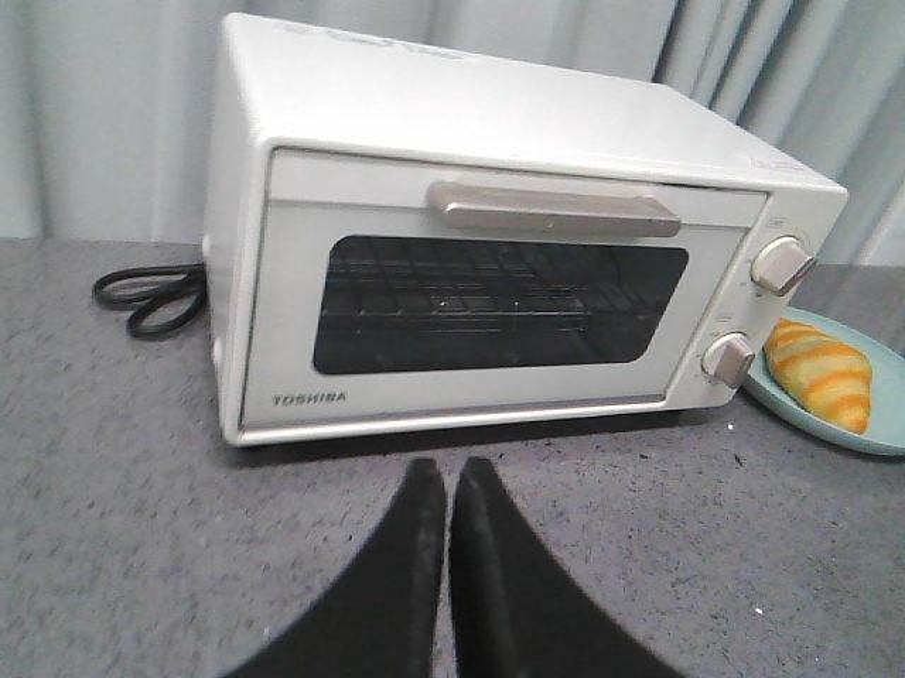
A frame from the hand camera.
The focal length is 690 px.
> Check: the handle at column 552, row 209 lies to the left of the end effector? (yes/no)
no
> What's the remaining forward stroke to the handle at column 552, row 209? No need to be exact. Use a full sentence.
The handle at column 552, row 209 lies ahead of the gripper tips, along the gripper axis, by 9 in.
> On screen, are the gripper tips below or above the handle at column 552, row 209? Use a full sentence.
The gripper tips appear below the handle at column 552, row 209 in the 2D image.
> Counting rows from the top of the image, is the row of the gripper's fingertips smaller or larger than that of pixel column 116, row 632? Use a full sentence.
The row number is smaller for the gripper's fingertips.
